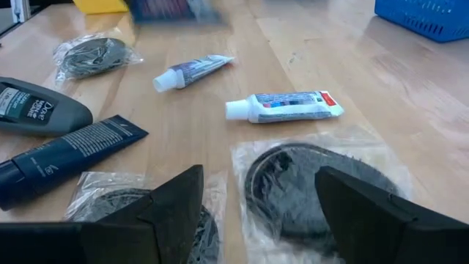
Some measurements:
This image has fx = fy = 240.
Against the white tube @ column 266, row 108, is the dark blue tube @ column 41, row 168 positioned right or left in this shot?
[1] left [2] right

1

With respect to the image's vertical axis, is the dark blue tube @ column 41, row 168 displaced down or up from the white tube @ column 266, row 108?
[1] up [2] down

2

